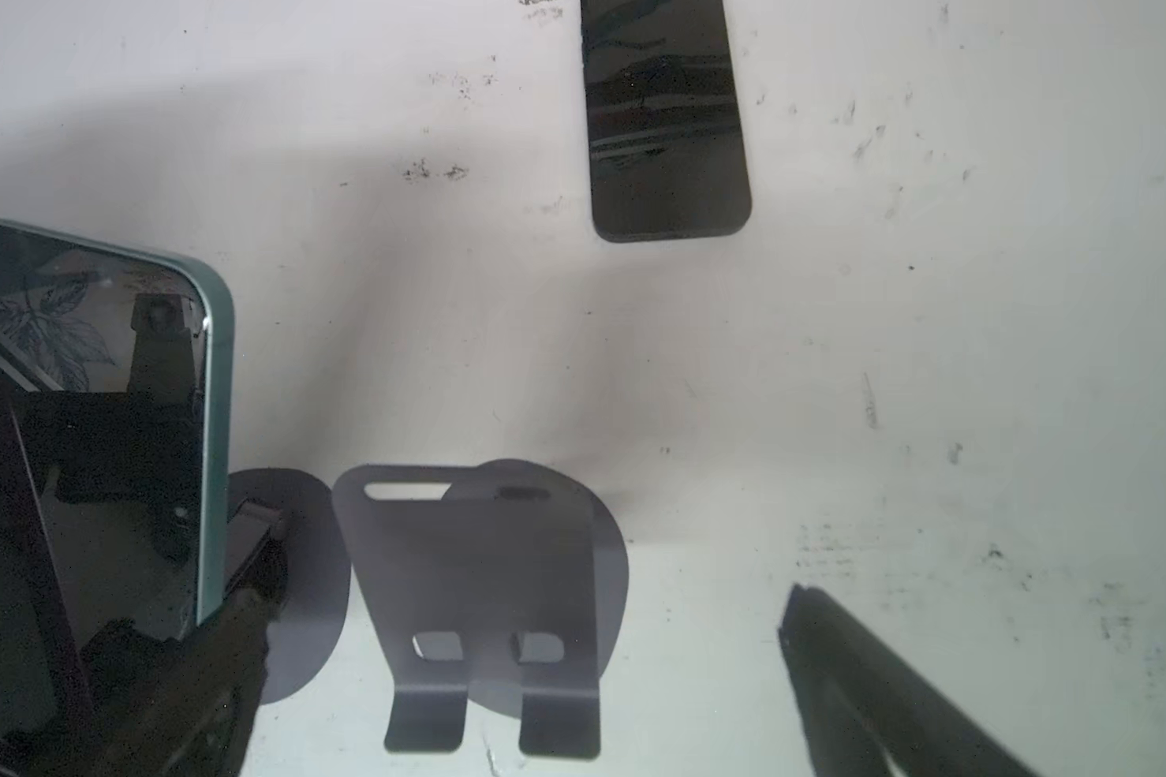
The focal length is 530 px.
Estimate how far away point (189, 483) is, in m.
0.13
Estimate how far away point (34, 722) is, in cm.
15.2
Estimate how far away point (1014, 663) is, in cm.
18.4
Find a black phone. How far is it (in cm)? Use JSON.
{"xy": [662, 98], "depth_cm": 26.0}
